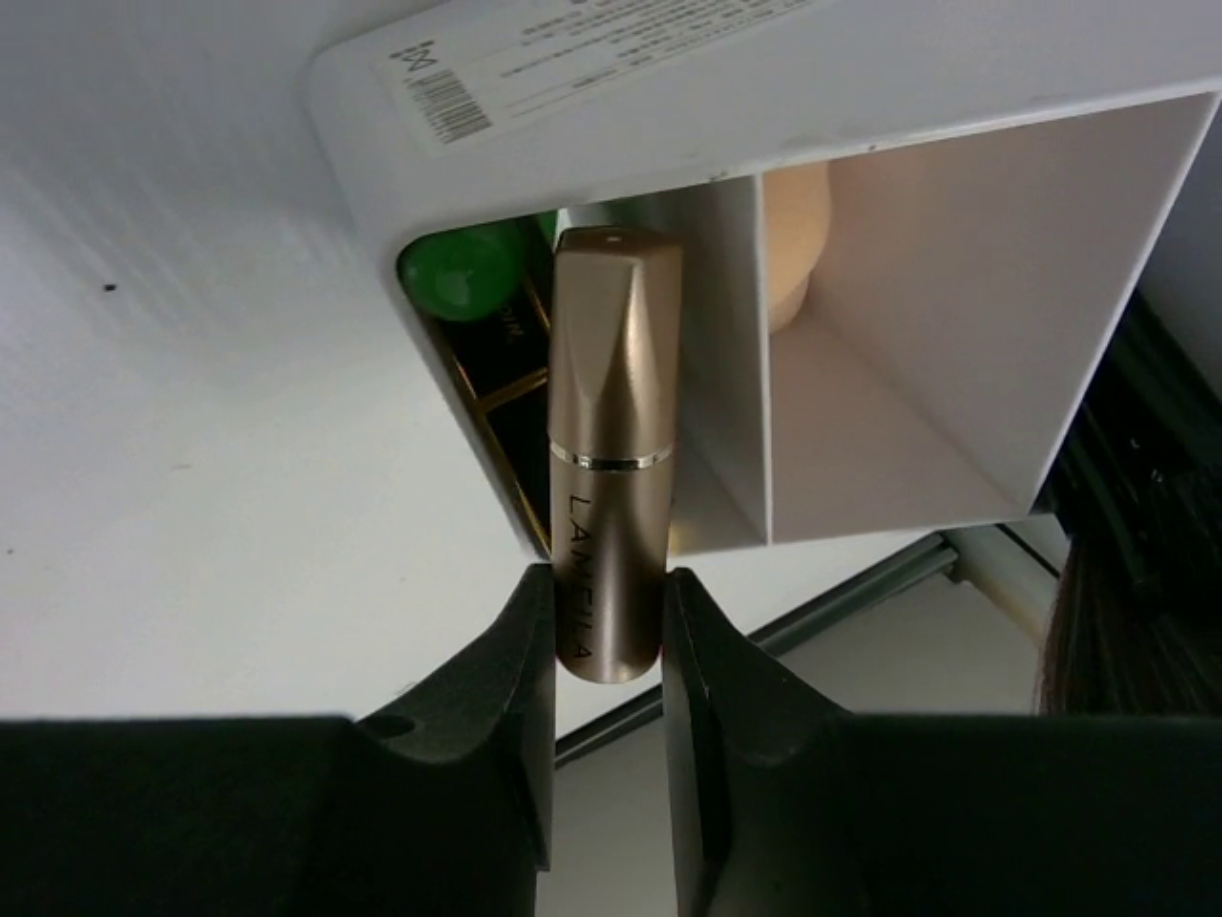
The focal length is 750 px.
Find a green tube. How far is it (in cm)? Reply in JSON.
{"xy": [468, 277], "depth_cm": 10.8}
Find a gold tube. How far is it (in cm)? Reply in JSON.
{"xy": [611, 440], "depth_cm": 11.4}
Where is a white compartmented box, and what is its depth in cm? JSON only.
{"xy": [860, 106], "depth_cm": 9.5}
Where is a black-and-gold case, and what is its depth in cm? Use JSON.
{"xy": [501, 411], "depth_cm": 13.8}
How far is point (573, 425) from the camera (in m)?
0.11
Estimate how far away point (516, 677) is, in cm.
8.9
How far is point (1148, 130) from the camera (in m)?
0.10
